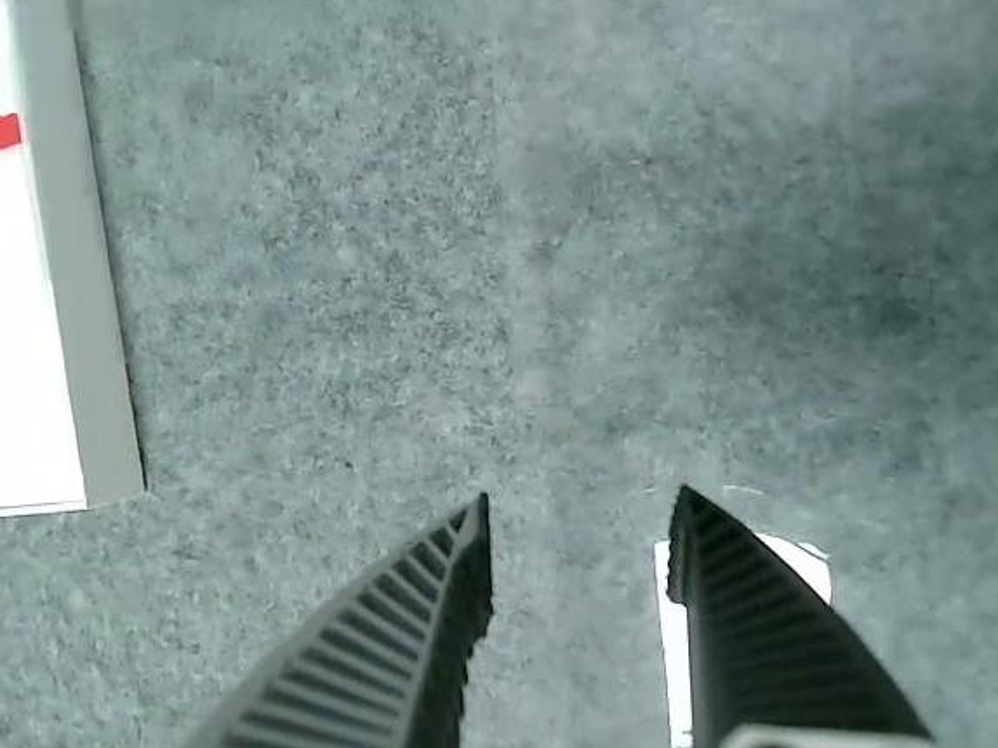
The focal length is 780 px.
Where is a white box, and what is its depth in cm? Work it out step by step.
Position in the image: (66, 425)
Endpoints: (71, 30), (71, 508)
Apparent span = 508 − 30 = 478 px
True span ≈ 14.7 cm
Depth = focal length × true span / apparent span = 780 × 14.7 / 478 = 24.0 cm
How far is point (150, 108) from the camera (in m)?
0.237
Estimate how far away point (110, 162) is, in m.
0.245
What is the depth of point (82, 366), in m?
0.236
